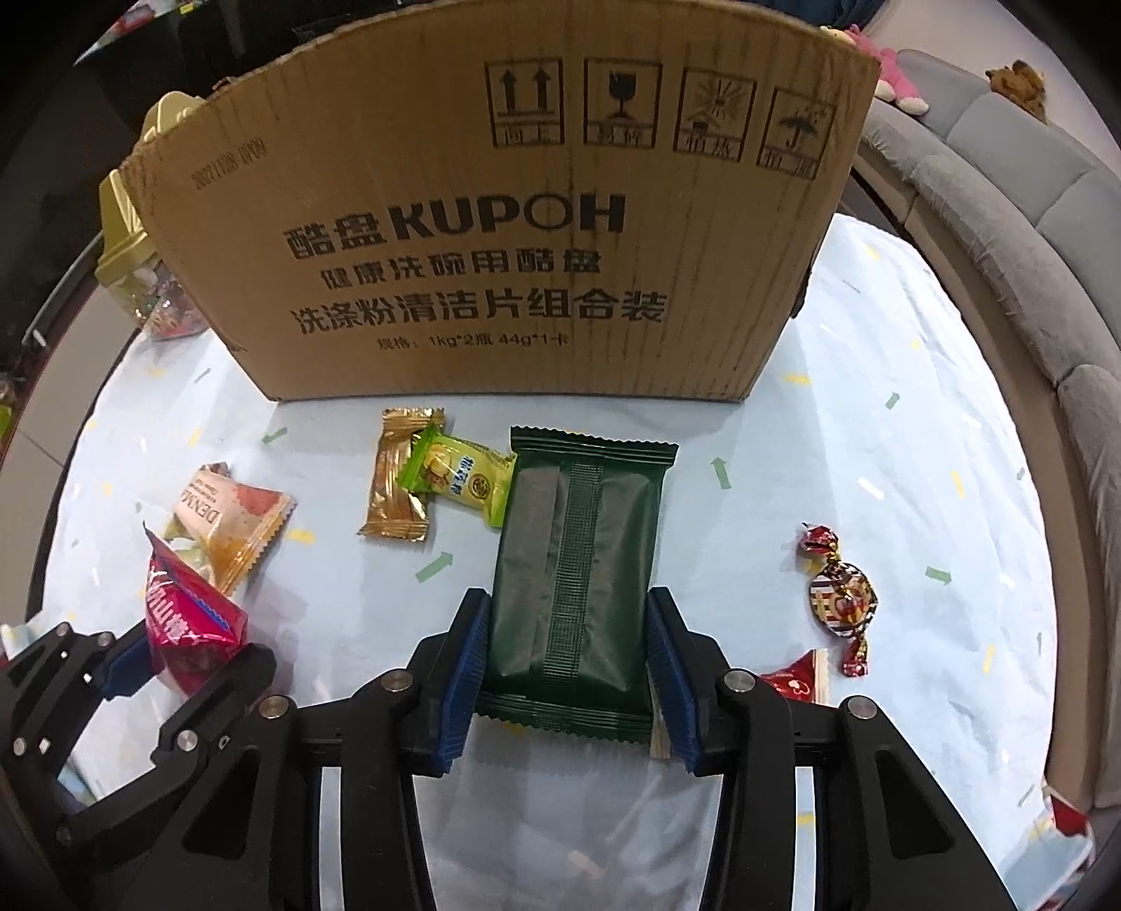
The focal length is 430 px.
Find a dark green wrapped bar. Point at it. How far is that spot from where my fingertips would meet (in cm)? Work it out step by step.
Where the fingertips would meet: at (570, 601), depth ~ 12.9 cm
Dark green wrapped bar: at (579, 561), depth ~ 11.9 cm
Forward = object depth - fingertip depth = 11.9 - 12.9 = -1.0 cm
Right of the fingertips ~ 0.2 cm
Down from the fingertips ~ -1.4 cm
Total distance = sqrt(forward**2 + right**2 + down**2) = sqrt((-1.0)**2 + 0.2**2 + (-1.4)**2) = 1.7 cm
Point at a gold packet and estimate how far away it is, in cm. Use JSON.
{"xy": [400, 484], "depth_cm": 15.1}
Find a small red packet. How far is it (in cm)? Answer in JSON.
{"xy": [796, 677], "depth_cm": 11.7}
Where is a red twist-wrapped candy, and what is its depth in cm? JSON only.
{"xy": [841, 596], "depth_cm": 12.4}
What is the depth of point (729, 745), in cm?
6.3
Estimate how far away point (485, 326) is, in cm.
14.0
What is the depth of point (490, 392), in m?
0.176
